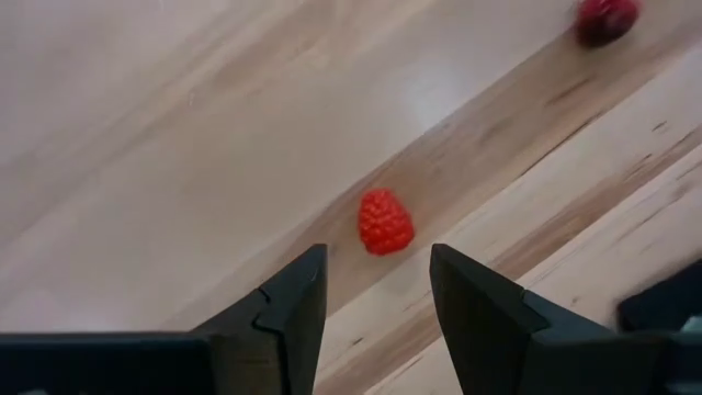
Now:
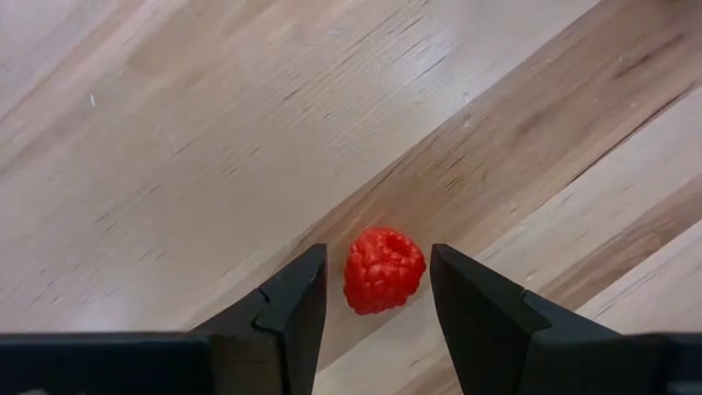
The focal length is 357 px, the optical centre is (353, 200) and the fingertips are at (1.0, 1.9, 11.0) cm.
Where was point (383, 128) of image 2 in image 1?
[388, 131]
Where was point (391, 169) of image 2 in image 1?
[392, 160]
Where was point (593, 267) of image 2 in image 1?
[539, 239]
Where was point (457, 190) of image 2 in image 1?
[440, 177]
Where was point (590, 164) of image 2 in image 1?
[534, 163]
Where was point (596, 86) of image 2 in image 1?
[535, 108]
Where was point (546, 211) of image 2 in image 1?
[504, 195]
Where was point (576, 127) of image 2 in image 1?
[523, 136]
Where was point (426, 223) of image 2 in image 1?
[417, 200]
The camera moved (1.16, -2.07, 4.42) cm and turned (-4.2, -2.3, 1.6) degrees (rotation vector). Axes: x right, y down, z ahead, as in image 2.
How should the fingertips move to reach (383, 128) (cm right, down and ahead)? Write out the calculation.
Same point in image 1: (388, 131)
Lens distortion: small
With the camera's turn undone = (388, 131) rotated by (4.2, 2.3, -1.6) degrees = (401, 102)
Parallax in y = 102 - 128 = -26 px
Pixels from centre = 102 - 200 = -98 px
Depth = (focal length × move down - pixels from centre × move ahead) / parallax = (357 × (-2.07) - (-98) × 4.42) / (-26) = (-738.99 - (-433.16)) / (-26) = -305.83 / (-26) = 11.8 cm
Right of the camera = (x - centre x) × depth / focal length = (383 - 353) × 11.8 / 357 = 1.0 cm
Down from the camera = (y - centre y) × depth / focal length = (128 - 200) × 11.8 / 357 = -2.4 cm
From the fingertips = (right, down, depth) - fingertips = (1.0, -2.4, 11.8) - (1.0, 1.9, 11.0) = (0.0, -4.3, 0.8) cm
Between the fingers? no
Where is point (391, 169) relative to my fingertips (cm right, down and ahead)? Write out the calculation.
Same point in image 1: (392, 160)
Lens distortion: small
With the camera's turn undone = (392, 160) rotated by (4.2, 2.3, -1.6) degrees = (406, 132)
Parallax in y = 132 - 169 = -37 px
Pixels from centre = 132 - 200 = -68 px
Depth = (focal length × move down - pixels from centre × move ahead) / parallax = (357 × (-2.07) - (-68) × 4.42) / (-37) = (-738.99 - (-300.56)) / (-37) = -438.43 / (-37) = 11.8 cm
Right of the camera = (x - centre x) × depth / focal length = (391 - 353) × 11.8 / 357 = 1.3 cm
Down from the camera = (y - centre y) × depth / focal length = (169 - 200) × 11.8 / 357 = -1.0 cm
From the fingertips = (right, down, depth) - fingertips = (1.3, -1.0, 11.8) - (1.0, 1.9, 11.0) = (0.3, -2.9, 0.8) cm
Between the fingers? no
